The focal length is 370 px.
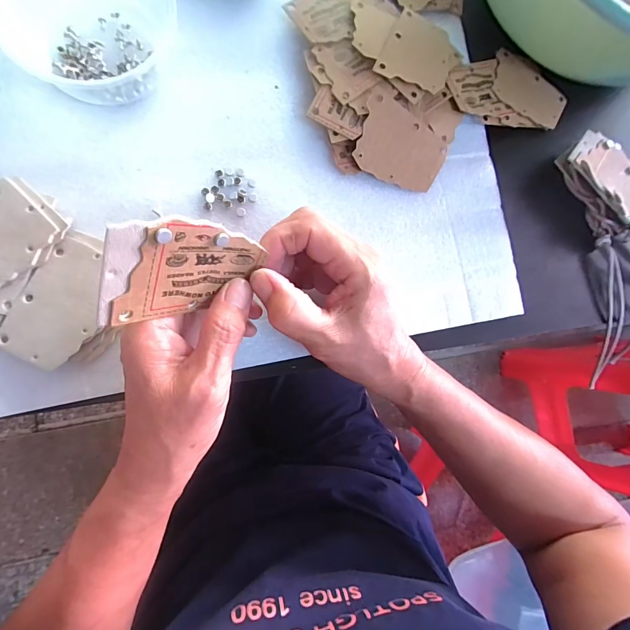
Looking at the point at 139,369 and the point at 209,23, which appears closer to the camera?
the point at 139,369

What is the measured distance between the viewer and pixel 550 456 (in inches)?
10.95

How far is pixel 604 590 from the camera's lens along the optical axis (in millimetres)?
229

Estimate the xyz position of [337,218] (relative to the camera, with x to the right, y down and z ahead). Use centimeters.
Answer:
(1.8, -7.7, 29.4)

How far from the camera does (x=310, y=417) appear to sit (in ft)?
1.434

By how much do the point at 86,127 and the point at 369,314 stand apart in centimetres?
25.0

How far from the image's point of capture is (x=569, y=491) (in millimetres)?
273

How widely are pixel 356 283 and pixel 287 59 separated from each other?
8.46 inches

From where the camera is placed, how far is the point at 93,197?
10.45 inches

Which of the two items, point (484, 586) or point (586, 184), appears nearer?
point (586, 184)

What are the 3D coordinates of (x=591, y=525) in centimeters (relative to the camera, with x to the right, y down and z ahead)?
(20.1, 15.3, 26.9)

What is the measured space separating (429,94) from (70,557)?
39.4cm

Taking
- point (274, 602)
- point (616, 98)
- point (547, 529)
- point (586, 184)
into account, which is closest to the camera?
point (274, 602)

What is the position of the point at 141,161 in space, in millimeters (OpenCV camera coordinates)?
(-131, -116, 277)

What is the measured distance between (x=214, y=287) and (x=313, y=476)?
26.6 centimetres

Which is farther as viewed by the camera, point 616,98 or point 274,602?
point 616,98

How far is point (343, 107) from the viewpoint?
28.6cm

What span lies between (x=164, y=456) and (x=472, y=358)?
1.082 meters

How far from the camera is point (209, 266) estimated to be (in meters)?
0.191

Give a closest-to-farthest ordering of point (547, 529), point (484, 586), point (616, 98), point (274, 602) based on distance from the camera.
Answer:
point (274, 602), point (547, 529), point (616, 98), point (484, 586)

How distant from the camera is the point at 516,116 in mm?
326

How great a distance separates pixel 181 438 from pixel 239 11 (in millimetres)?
322

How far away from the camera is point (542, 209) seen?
1.161 feet
